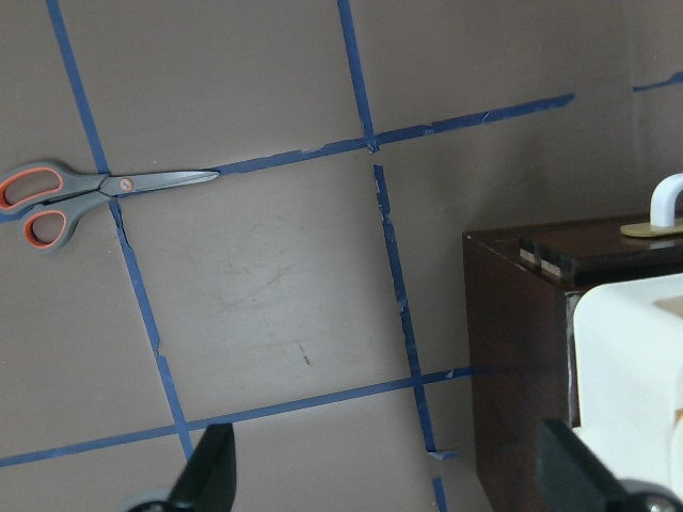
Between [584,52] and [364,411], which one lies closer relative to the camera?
[584,52]

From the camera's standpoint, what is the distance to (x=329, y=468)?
515 mm

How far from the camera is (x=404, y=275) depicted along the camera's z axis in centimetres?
47.2

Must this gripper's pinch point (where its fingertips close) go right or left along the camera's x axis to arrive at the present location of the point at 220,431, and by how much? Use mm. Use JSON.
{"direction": "left", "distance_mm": 47}

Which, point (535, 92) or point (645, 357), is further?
point (535, 92)

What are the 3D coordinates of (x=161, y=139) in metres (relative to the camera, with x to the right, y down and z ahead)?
(-0.165, -0.104, 0.441)

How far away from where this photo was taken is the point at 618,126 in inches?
17.59

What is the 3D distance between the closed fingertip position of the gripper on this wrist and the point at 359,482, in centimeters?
40.2

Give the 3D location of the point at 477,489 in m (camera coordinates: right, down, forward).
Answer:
(0.140, 0.249, 0.525)

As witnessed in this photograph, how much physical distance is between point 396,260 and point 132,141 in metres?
0.263

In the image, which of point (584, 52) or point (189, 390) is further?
point (189, 390)

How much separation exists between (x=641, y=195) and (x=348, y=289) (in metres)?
0.289

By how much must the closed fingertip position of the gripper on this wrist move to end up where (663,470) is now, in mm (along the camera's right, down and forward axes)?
(118, 30, 40)

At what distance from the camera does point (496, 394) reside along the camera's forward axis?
1.329ft

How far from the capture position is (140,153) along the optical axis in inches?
17.45

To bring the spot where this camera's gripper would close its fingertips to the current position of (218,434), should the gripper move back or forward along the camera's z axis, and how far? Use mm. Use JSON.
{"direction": "back", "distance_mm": 24}

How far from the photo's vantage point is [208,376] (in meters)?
0.491

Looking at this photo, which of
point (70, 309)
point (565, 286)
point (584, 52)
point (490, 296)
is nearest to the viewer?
point (565, 286)

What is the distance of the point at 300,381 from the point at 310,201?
0.181m

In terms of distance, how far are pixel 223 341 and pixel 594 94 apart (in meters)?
0.414

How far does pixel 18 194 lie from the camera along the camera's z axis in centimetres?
44.9

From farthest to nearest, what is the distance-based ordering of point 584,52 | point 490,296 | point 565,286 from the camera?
point 584,52 → point 490,296 → point 565,286

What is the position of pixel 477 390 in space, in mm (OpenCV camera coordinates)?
(126, 130, 473)

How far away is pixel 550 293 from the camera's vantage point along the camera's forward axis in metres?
0.278

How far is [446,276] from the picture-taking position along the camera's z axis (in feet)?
1.553

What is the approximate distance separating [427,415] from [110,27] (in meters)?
0.466

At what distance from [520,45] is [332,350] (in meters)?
0.328
